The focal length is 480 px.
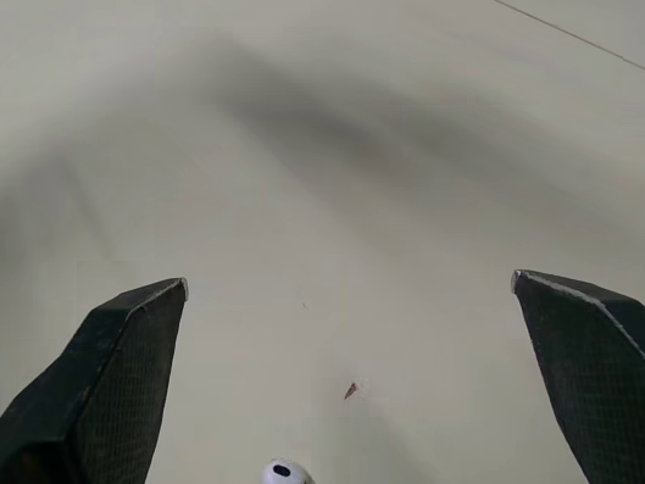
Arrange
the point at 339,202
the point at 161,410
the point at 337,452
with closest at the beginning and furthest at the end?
the point at 161,410 < the point at 337,452 < the point at 339,202

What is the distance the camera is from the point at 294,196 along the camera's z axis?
10.46 inches

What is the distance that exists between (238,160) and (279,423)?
0.17 metres

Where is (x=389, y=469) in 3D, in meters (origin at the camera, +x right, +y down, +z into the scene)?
(0.024, 0.080, 0.167)

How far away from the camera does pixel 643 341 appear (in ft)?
0.22

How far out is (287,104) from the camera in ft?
1.04

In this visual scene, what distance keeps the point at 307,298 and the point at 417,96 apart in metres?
0.15

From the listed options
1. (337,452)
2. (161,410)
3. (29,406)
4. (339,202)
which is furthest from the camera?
(339,202)

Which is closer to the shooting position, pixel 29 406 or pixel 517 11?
pixel 29 406

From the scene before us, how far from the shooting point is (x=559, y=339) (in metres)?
0.09

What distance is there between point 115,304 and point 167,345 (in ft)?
0.05

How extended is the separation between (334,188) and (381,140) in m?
0.04

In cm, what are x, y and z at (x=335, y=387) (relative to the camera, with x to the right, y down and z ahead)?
(0.5, 5.9, 19.4)

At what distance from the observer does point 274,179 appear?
27.7 cm

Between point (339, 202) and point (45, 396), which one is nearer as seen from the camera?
point (45, 396)

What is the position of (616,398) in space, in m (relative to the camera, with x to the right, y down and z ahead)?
(0.043, 0.023, 0.070)

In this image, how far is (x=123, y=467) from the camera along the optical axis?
67 mm

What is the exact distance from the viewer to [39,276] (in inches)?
10.93

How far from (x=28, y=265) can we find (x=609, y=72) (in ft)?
1.18

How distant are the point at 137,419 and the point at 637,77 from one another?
30.1 centimetres

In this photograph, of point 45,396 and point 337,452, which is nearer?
point 45,396

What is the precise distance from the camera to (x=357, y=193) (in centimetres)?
25.7

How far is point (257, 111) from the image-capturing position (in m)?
0.32
